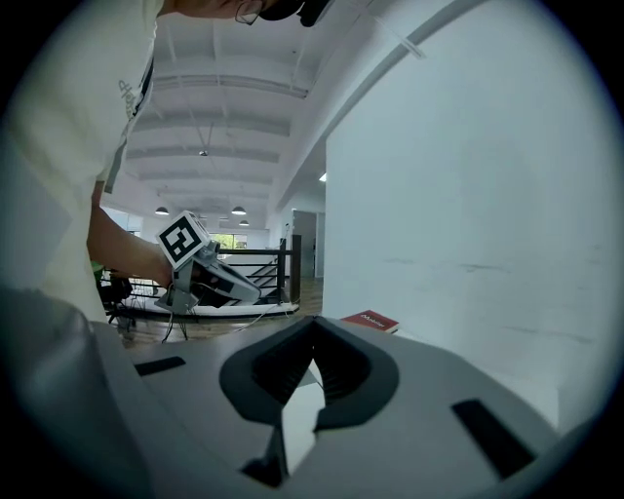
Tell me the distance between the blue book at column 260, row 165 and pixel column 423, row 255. no blue book in view
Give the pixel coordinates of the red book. column 369, row 321
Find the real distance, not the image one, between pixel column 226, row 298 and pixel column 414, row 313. 0.595 m
